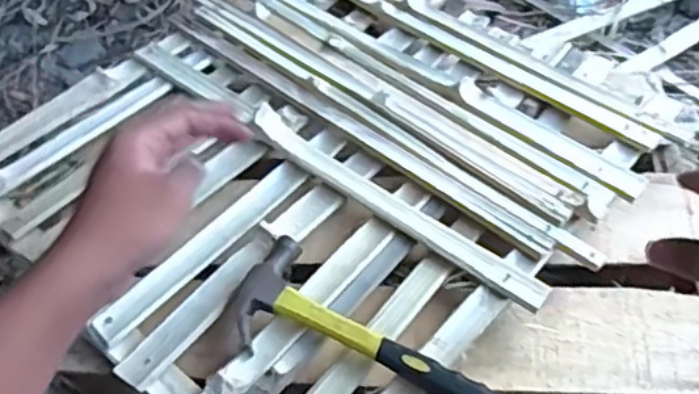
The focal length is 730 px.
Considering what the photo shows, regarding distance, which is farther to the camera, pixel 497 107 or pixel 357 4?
pixel 357 4

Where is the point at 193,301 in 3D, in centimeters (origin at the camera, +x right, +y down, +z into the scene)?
(-12.8, 8.6, 60.0)

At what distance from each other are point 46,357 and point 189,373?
177mm

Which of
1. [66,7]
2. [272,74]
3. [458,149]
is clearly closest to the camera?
[458,149]

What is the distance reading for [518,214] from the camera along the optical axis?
0.610 m

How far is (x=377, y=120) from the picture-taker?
69.5 centimetres

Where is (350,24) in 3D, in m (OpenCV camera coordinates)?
(0.002, -0.188, 0.804)

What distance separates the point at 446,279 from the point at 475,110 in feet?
0.562

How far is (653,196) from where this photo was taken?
0.636 metres

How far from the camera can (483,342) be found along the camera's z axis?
57.5 centimetres

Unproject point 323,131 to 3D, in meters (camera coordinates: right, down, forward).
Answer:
(-0.025, -0.062, 0.705)

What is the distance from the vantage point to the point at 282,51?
2.524 feet

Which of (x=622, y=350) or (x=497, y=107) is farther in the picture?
(x=497, y=107)

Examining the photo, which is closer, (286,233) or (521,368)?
(521,368)

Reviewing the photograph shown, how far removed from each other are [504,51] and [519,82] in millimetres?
37

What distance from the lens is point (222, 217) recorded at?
655 millimetres

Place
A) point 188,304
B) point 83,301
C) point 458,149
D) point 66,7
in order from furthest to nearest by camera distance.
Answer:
point 66,7
point 458,149
point 188,304
point 83,301

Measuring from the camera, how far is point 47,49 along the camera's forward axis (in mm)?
1230

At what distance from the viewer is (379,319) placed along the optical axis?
57.9 cm

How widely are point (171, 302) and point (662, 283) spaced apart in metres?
0.409

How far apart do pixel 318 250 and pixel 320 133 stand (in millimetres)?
122

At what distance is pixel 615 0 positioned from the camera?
1.175 meters

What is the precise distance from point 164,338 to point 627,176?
0.404 m
